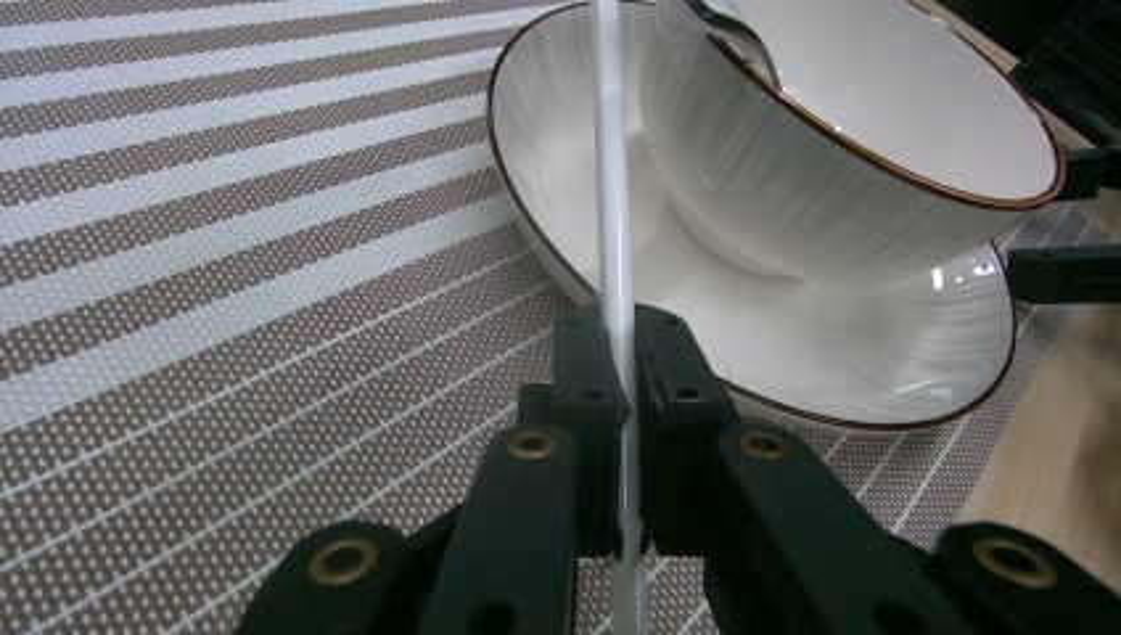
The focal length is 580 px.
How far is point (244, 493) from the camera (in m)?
0.12
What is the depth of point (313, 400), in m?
0.13
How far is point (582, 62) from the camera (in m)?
0.21
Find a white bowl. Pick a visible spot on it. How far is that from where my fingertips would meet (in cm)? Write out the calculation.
Where the fingertips would meet: at (610, 355), depth: about 11.4 cm
White bowl: at (847, 175), depth: about 12.1 cm
Ahead = object depth - fingertip depth = 12.1 - 11.4 = 0.7 cm
Right of the fingertips: about 5.1 cm
Down from the fingertips: about -3.7 cm
Straight-line distance = sqrt(ahead^2 + right^2 + down^2) = sqrt(0.7^2 + 5.1^2 + (-3.7)^2) = 6.3 cm
